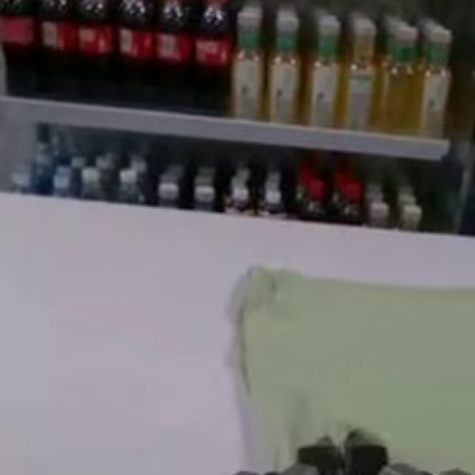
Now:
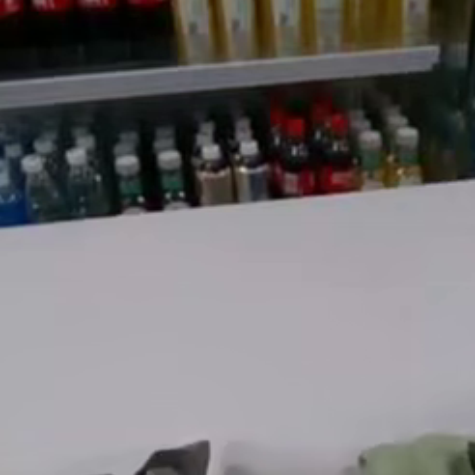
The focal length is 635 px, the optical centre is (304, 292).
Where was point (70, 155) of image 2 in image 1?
[123, 174]
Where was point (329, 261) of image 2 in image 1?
[265, 256]
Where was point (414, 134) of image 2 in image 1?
[418, 211]
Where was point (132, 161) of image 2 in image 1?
[173, 188]
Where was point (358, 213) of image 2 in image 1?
[300, 233]
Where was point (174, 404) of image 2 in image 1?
[132, 309]
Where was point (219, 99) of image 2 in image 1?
[259, 153]
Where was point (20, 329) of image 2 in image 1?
[49, 254]
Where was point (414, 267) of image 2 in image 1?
[321, 270]
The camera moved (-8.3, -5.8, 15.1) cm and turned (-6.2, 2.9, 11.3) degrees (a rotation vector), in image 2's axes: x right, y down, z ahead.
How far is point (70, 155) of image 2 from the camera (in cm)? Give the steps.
Same point in image 1: (123, 174)
Lens distortion: small
Corrected for the turn = (123, 174) rotated by (6.2, -2.9, -11.3) degrees = (56, 142)
Parallax in x = 56 - 70 = -14 px
Pixels from centre = 56 - 304 = -248 px
Depth = (focal length · move right - pixels from centre · move ahead) / parallax = (635 · (-8.3) - (-248) · 15.1) / (-14) = (-5270.5 - (-3744.8)) / (-14) = -1525.7 / (-14) = 109.0 cm
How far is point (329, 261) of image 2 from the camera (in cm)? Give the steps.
Same point in image 1: (265, 256)
Lens distortion: small
Corrected for the turn = (265, 256) rotated by (6.2, -2.9, -11.3) degrees = (219, 198)
Parallax in x = 219 - 329 = -110 px
Pixels from centre = 219 - 304 = -85 px
Depth = (focal length · move right - pixels from centre · move ahead) / parallax = (635 · (-8.3) - (-85) · 15.1) / (-110) = (-5270.5 - (-1283.5)) / (-110) = -3987 / (-110) = 36.2 cm
